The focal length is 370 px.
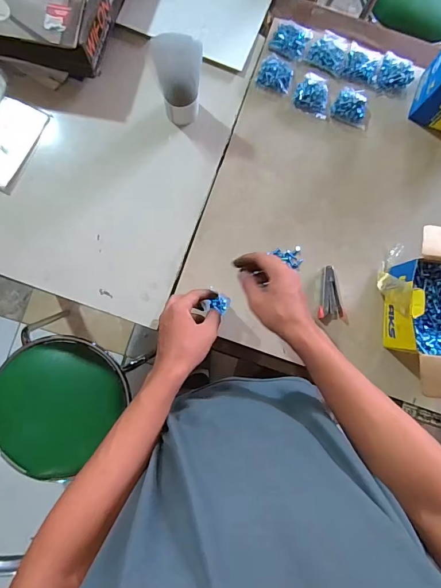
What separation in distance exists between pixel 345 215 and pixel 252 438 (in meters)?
0.461

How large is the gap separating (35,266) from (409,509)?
62.4cm

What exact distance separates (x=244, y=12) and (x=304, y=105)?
21.7cm

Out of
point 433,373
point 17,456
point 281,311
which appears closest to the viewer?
point 281,311

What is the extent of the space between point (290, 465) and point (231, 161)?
53.0 cm

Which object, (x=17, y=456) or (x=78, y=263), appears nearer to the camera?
(x=78, y=263)

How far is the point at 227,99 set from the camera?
2.239ft

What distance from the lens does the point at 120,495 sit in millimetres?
366

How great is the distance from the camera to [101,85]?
0.674 m

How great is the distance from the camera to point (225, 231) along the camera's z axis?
66.1cm

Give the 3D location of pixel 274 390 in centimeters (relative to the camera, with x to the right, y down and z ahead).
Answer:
(7.7, 13.7, 52.7)

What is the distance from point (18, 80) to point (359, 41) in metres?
0.632

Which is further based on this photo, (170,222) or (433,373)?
(170,222)

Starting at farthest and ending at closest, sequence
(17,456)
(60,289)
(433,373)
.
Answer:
(17,456)
(60,289)
(433,373)

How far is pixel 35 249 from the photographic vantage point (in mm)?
639

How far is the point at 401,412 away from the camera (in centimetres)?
39.8

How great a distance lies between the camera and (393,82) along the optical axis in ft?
2.220

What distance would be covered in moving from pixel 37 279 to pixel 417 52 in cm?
79.9

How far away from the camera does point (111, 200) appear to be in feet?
2.179

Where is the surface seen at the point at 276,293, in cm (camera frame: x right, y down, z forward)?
(7.3, -0.1, 48.6)

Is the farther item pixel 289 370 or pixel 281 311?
pixel 289 370

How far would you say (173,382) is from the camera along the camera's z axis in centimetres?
45.0

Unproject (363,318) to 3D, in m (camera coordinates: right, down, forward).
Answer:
(0.251, 0.043, 0.654)
